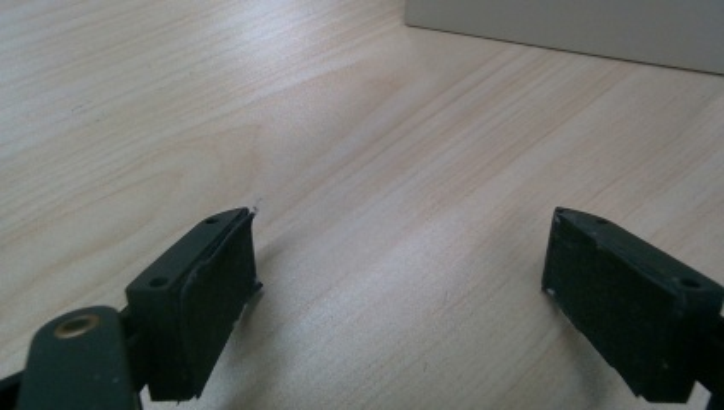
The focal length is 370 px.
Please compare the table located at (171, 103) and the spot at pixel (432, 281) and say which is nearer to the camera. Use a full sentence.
From the camera's viewpoint, the closer of the table located at (171, 103) and the spot at pixel (432, 281) is the spot at pixel (432, 281).
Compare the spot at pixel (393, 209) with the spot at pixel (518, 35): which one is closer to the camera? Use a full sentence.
Depth-wise, of the spot at pixel (393, 209) and the spot at pixel (518, 35), the nearer is the spot at pixel (393, 209).
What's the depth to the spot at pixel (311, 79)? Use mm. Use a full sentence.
Along the camera's viewing axis, the spot at pixel (311, 79) is 146 millimetres out.
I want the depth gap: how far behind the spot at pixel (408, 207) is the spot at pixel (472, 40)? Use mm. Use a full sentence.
The depth offset of the spot at pixel (472, 40) relative to the spot at pixel (408, 207) is 36 millimetres.
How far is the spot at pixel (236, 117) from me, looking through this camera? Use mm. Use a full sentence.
From the look of it, the spot at pixel (236, 117) is 137 millimetres from the camera.
